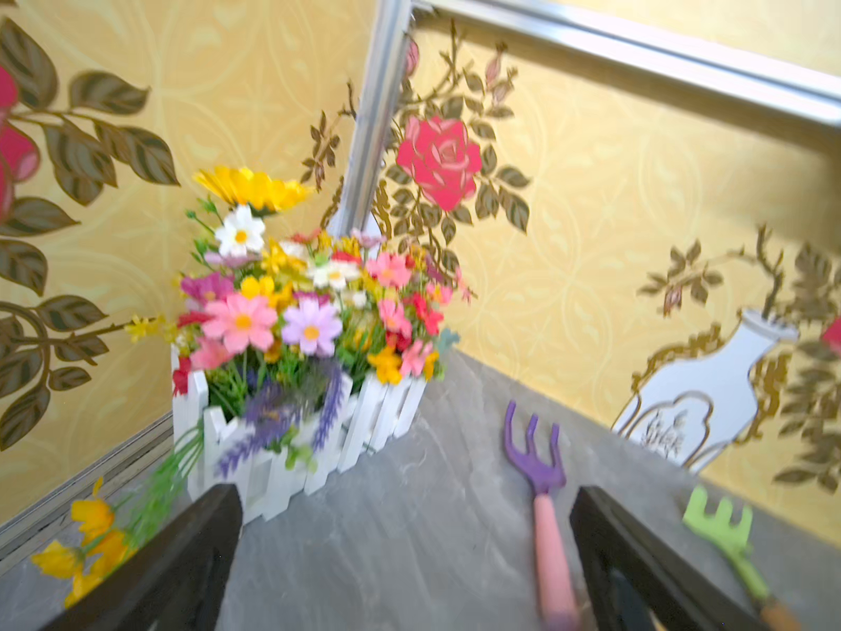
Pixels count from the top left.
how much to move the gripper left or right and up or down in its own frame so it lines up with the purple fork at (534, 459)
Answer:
0.154 metres right and 0.236 metres down.
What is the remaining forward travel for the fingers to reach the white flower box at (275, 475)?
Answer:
~0.109 metres.
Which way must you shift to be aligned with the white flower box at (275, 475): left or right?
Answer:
Left.
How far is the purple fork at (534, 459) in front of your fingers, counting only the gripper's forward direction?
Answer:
~0.219 metres.
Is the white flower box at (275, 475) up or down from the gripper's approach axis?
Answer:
Down.
